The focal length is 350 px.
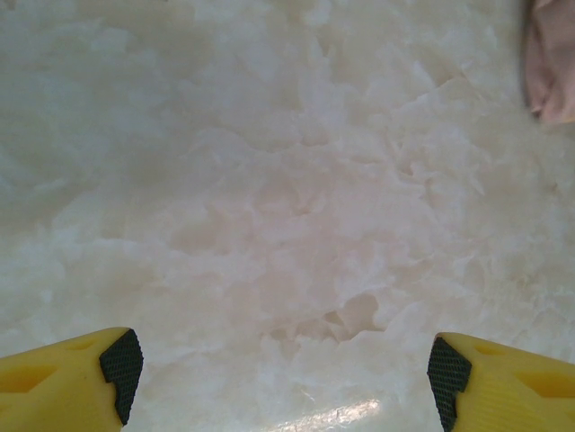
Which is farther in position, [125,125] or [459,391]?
[125,125]

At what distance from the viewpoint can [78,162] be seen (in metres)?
0.18

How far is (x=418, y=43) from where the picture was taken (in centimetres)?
26.4

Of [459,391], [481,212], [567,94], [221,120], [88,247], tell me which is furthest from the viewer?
[567,94]

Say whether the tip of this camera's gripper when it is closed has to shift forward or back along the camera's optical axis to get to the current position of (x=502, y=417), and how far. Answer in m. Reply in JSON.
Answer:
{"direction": "back", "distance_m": 0.029}

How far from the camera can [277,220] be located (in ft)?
0.71

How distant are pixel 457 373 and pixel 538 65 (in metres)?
0.34

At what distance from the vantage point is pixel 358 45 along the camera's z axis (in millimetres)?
246

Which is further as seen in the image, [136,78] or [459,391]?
[136,78]

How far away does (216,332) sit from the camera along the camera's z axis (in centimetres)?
20.1

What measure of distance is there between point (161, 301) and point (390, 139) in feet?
0.60

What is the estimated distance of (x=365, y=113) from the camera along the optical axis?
0.24 m

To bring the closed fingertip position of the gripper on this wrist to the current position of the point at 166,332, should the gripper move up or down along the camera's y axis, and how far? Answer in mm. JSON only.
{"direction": "down", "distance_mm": 28}

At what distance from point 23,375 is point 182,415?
0.460ft

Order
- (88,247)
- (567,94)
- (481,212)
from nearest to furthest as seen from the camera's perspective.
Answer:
(88,247) < (481,212) < (567,94)

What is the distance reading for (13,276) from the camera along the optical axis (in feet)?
0.56

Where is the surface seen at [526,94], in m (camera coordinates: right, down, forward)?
(0.209, -0.106, 0.299)

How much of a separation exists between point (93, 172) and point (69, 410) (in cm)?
14.7

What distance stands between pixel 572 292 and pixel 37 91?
0.41 metres

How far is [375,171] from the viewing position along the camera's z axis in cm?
24.3

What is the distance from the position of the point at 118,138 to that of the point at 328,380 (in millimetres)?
189

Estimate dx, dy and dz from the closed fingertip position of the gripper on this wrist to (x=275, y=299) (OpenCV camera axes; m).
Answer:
(-0.005, 0.014, 0.120)

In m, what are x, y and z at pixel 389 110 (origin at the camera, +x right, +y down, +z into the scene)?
(0.077, -0.077, 0.251)

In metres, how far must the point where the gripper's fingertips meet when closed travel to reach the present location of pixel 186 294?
0.12

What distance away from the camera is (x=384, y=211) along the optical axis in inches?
9.58

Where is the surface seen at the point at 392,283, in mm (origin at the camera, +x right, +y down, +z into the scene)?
(75, 44, 241)
